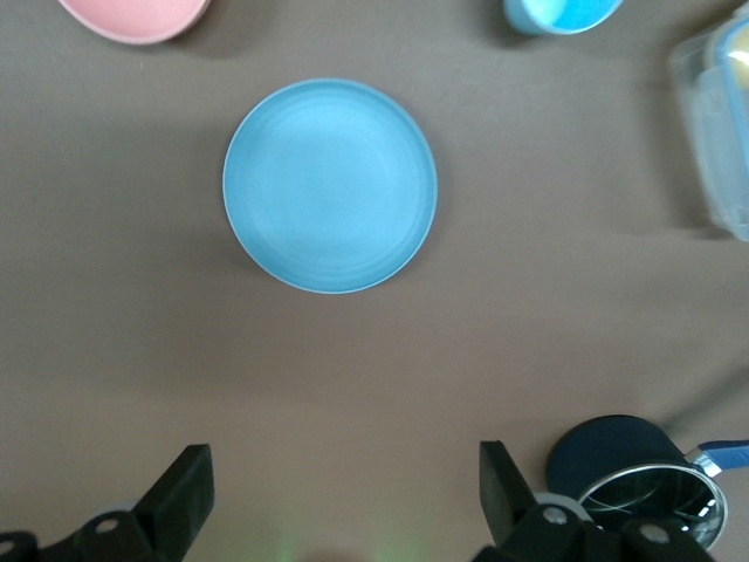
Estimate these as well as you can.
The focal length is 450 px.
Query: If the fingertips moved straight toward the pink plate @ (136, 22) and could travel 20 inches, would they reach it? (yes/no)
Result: Yes.
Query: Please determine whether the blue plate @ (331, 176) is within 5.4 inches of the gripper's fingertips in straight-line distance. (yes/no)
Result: No.
